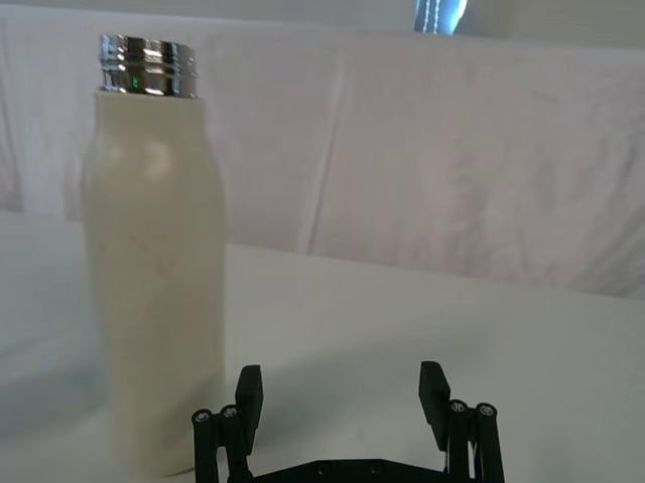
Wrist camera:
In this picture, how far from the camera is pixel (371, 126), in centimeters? 54.9
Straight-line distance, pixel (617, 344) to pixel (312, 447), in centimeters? 34.7
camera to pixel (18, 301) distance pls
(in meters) 0.385
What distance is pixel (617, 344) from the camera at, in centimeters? 40.6
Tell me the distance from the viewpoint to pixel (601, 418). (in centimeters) 29.9
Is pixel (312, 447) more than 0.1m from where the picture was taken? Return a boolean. True
